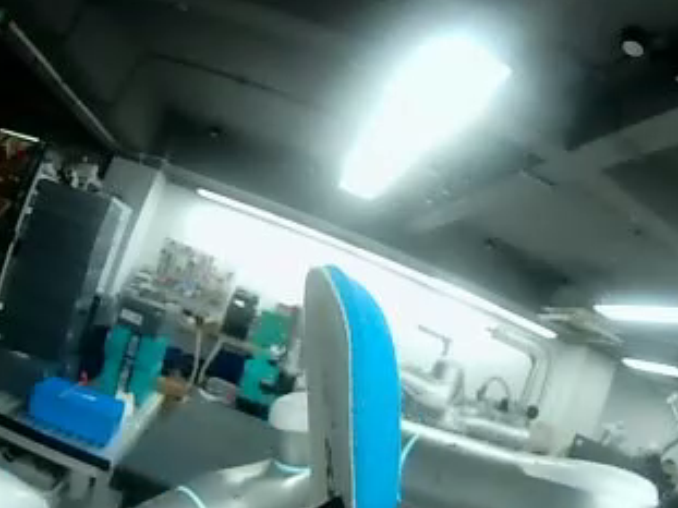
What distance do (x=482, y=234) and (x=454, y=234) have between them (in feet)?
1.24

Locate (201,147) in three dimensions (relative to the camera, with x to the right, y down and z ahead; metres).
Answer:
(-1.719, -1.392, 5.538)

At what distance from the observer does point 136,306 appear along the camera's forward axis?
1996mm

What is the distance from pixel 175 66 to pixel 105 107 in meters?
1.71

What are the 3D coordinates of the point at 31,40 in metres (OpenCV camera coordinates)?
(-3.047, -2.309, 3.484)

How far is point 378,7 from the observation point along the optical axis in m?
2.52

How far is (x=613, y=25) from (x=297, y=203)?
13.949ft

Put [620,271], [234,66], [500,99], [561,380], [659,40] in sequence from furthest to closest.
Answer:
[561,380] > [620,271] > [234,66] > [500,99] > [659,40]

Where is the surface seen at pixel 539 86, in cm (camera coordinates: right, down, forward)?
(121.9, -111.2, 257.8)

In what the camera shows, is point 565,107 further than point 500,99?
No

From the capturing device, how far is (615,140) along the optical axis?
226.8 cm

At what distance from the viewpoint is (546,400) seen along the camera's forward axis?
5.52m

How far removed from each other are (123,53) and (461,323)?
16.519ft

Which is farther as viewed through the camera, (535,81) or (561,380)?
(561,380)

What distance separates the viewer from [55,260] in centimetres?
153.3

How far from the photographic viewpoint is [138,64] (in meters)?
4.03

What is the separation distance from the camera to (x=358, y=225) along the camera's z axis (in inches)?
224.49

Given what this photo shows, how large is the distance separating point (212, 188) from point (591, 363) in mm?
5579

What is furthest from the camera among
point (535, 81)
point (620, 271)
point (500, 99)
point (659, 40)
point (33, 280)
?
point (620, 271)

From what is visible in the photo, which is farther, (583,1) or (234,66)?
(234,66)

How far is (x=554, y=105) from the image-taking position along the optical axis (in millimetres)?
2666

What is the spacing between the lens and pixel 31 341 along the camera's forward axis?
4.846 feet

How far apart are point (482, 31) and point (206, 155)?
4.00 meters
